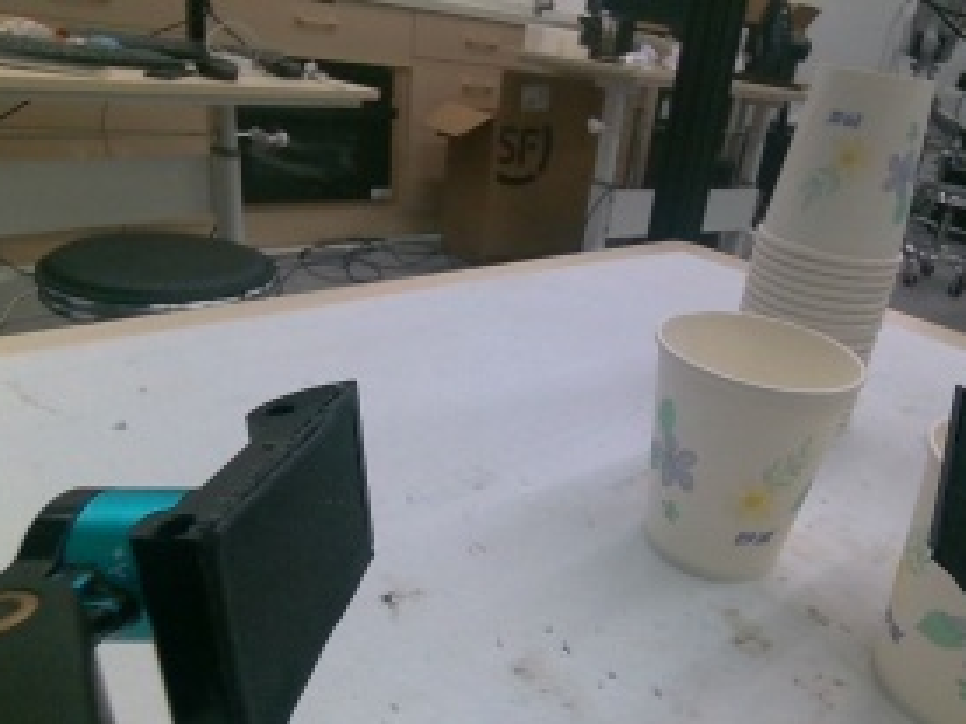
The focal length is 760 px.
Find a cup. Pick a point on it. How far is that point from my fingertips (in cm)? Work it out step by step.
Where the fingertips would meet: at (649, 469), depth: about 11.4 cm
Cup: at (771, 400), depth: about 23.3 cm
Forward = object depth - fingertip depth = 23.3 - 11.4 = 11.9 cm
Right of the fingertips: about 4.8 cm
Down from the fingertips: about -1.3 cm
Straight-line distance = sqrt(forward^2 + right^2 + down^2) = sqrt(11.9^2 + 4.8^2 + (-1.3)^2) = 12.9 cm
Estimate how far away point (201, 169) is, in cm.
187.1
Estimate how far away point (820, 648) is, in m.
0.251
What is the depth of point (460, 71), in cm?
285.8
